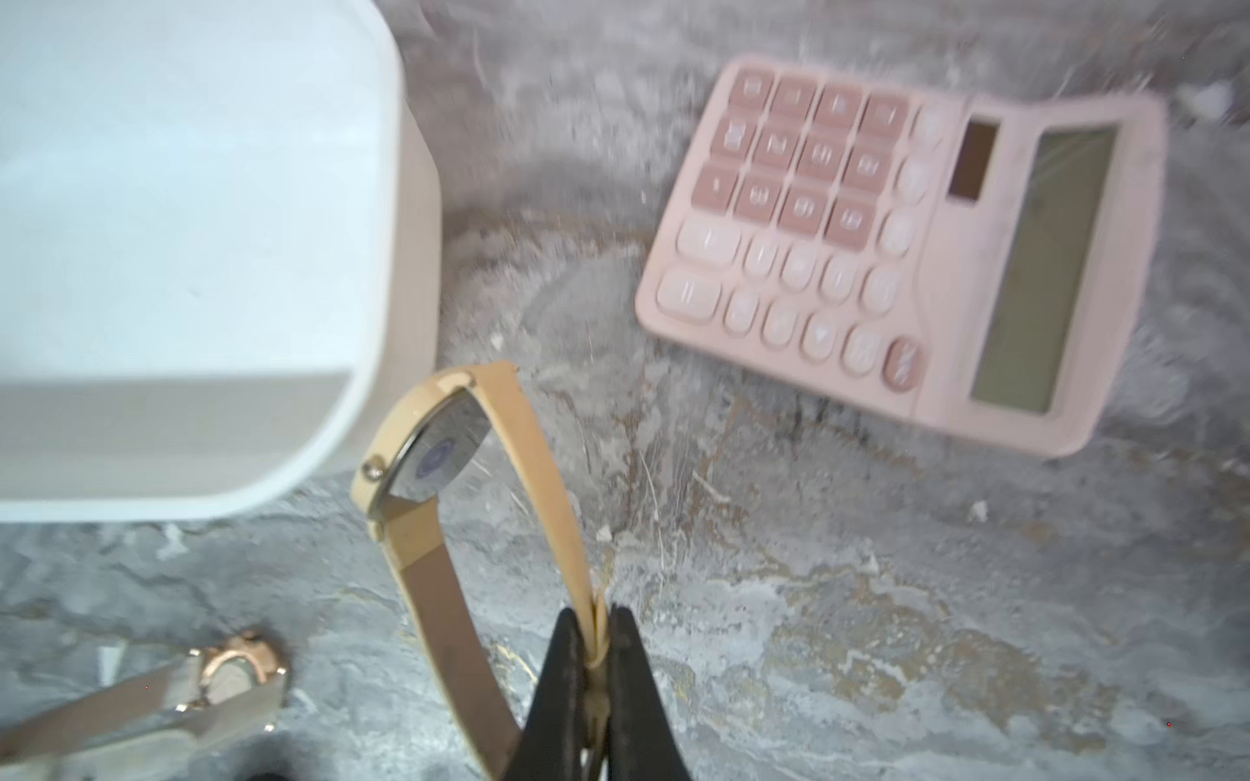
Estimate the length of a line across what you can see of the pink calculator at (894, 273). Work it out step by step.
Real size ≈ 12.1 cm
Edges: (860, 407), (941, 92)
Size in the image = √((941 − 860)² + (407 − 92)²) = 325 px
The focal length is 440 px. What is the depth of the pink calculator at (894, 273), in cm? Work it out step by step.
Depth = focal length × real size ÷ size in the image = 440 × 12.1 ÷ 325 = 16.4 cm
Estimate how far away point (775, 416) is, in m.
0.18
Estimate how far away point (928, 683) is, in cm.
16.0
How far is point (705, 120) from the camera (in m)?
0.18
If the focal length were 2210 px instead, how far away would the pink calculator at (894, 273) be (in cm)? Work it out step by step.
Depth = focal length × real size ÷ size in the image = 2210 × 12.1 ÷ 325 = 82.3 cm
